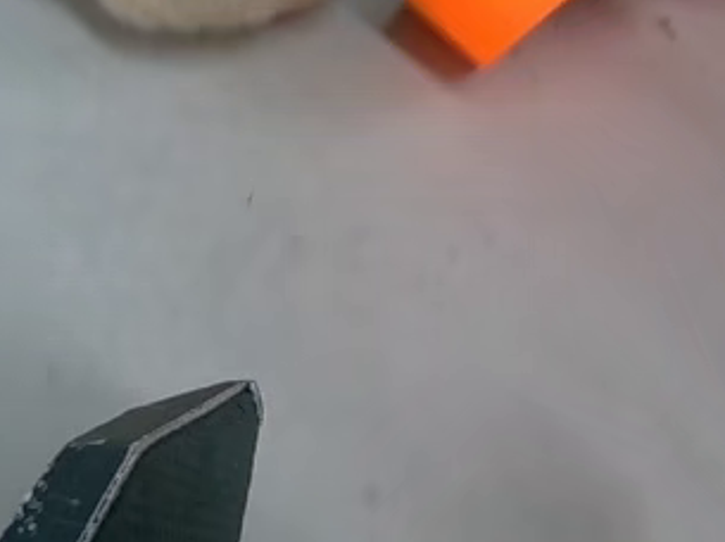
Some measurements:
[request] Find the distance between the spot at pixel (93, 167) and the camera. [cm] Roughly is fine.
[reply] ~17 cm
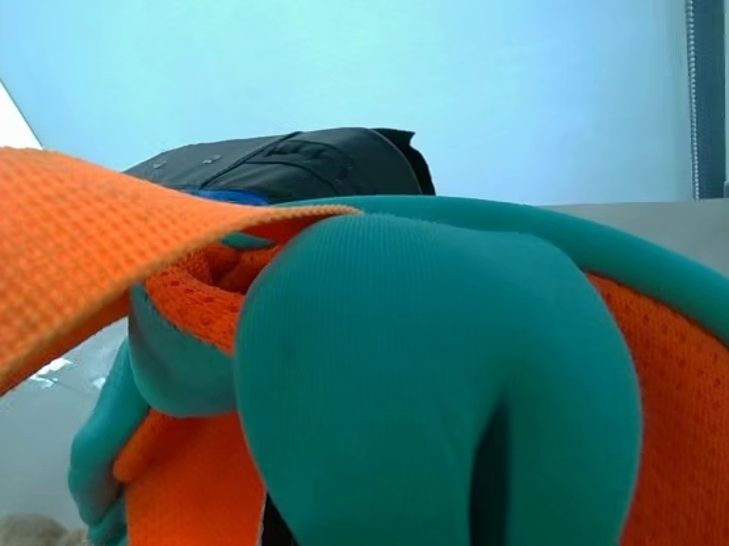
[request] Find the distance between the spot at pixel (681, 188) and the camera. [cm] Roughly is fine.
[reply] ~73 cm
